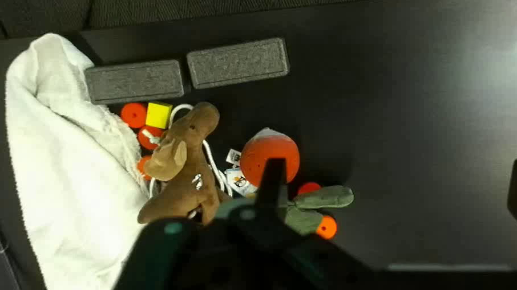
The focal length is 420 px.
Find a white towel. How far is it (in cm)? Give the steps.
Pixel: (74, 145)
Edge pixels: (16, 184), (135, 164)
Size in pixels = sqrt((135 - 16)^2 + (184 - 164)^2) = 121 px
Real size ≈ 16.9 cm
Distance = focal length * real size / size in pixels = 420 * 16.9 / 121 = 58.7 cm
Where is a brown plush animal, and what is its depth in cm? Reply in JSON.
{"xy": [178, 161], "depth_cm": 52.1}
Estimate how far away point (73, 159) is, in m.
0.579
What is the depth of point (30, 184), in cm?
59.6
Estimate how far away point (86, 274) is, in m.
0.629
